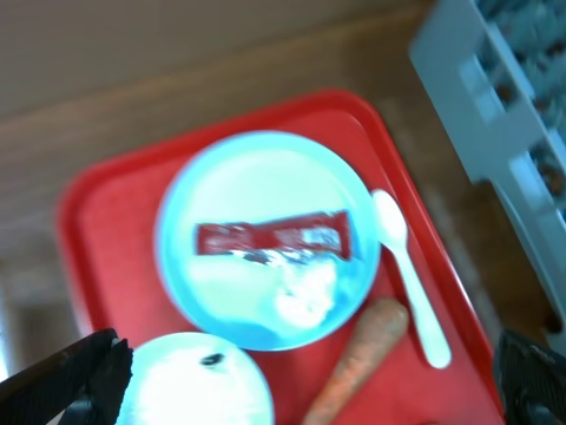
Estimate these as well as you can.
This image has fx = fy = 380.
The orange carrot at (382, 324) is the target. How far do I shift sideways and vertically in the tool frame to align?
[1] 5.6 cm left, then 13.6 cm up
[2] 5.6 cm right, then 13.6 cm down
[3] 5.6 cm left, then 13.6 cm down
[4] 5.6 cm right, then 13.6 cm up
[2] 5.6 cm right, then 13.6 cm down
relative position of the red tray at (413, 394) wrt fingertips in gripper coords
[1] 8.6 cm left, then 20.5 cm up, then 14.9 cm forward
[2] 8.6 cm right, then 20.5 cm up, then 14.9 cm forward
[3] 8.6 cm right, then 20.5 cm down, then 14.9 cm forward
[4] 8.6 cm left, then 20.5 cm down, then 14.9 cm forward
[3] 8.6 cm right, then 20.5 cm down, then 14.9 cm forward
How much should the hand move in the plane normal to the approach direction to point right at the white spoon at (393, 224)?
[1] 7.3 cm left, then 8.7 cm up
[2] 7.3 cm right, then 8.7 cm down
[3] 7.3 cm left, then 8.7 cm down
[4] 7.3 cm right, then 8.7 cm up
[2] 7.3 cm right, then 8.7 cm down
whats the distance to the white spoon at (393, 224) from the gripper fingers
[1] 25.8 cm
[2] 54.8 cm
[1] 25.8 cm
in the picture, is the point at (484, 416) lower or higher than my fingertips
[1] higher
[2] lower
[2] lower
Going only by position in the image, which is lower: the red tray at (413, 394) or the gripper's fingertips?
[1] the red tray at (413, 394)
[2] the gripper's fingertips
[1] the red tray at (413, 394)
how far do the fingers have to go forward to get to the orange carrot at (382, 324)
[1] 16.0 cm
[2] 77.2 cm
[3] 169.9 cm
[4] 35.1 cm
[1] 16.0 cm
